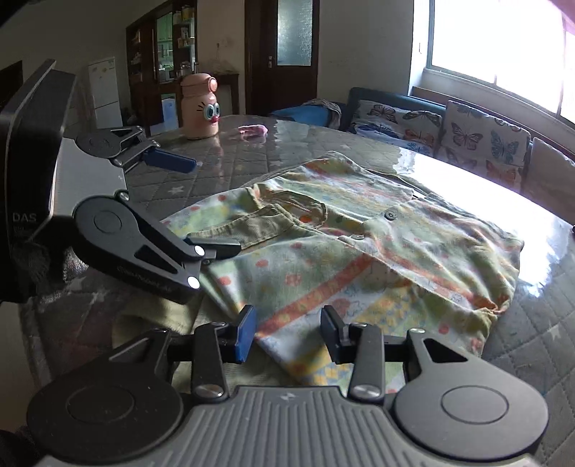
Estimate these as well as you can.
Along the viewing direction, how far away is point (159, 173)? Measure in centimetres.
39.2

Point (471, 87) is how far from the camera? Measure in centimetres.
159.1

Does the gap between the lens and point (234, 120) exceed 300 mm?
yes

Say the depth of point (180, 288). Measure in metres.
0.140

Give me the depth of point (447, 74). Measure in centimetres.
167.7

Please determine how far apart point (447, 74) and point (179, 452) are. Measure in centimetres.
270.2

